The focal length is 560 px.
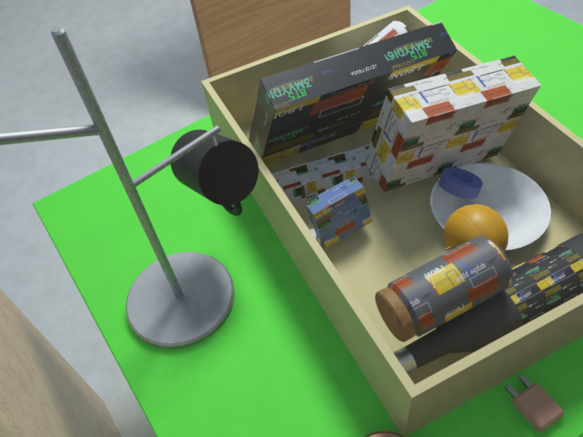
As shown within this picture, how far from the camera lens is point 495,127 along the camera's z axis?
31.69 inches

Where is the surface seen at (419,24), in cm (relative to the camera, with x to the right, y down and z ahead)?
(22.3, -33.9, 97.2)

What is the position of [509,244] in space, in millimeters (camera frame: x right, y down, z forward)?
(302, 36, 775)

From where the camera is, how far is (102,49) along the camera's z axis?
8.185ft

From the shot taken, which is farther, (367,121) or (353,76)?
(367,121)

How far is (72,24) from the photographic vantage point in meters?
2.652

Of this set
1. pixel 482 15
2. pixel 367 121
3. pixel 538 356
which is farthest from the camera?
pixel 482 15

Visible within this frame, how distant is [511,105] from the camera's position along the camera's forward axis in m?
0.771

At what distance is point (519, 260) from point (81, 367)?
3.953 feet

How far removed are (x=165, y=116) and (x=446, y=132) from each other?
1.588m

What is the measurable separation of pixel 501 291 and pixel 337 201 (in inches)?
9.36

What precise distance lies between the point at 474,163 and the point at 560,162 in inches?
4.85

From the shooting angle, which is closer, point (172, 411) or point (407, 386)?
point (407, 386)

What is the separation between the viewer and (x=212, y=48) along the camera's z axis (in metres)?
1.905

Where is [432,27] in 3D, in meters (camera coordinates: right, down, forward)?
(0.205, -0.278, 0.810)

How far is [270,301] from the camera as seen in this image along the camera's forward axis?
77.4 cm

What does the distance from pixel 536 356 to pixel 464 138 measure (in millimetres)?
310

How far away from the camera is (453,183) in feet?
2.635

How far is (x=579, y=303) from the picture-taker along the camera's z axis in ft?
1.967

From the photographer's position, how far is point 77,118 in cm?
219.7

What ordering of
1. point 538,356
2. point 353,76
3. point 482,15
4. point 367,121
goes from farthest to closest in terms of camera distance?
point 482,15 → point 367,121 → point 353,76 → point 538,356

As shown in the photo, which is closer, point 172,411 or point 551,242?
point 172,411

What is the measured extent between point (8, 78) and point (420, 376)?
7.731 ft
